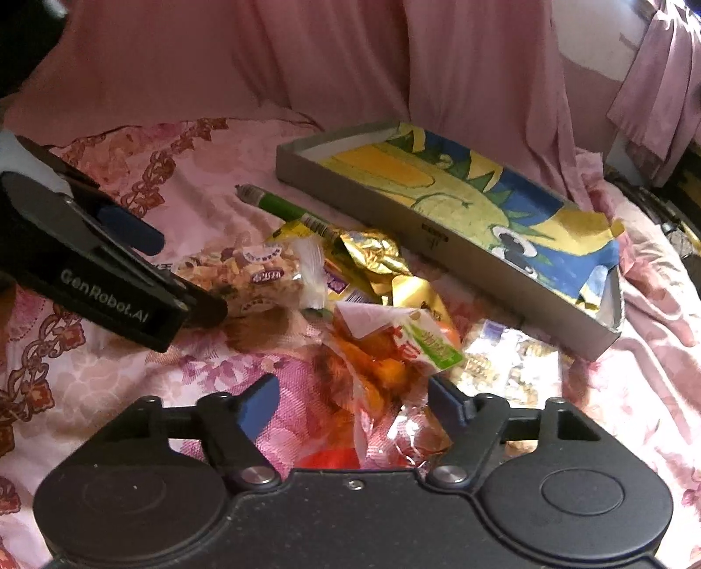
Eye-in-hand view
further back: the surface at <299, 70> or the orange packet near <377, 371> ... The surface at <299, 70>
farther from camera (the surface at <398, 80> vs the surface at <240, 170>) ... The surface at <398, 80>
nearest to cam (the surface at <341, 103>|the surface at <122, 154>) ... The surface at <122, 154>
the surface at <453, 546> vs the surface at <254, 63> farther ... The surface at <254, 63>
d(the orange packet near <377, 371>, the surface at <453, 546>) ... 129 mm
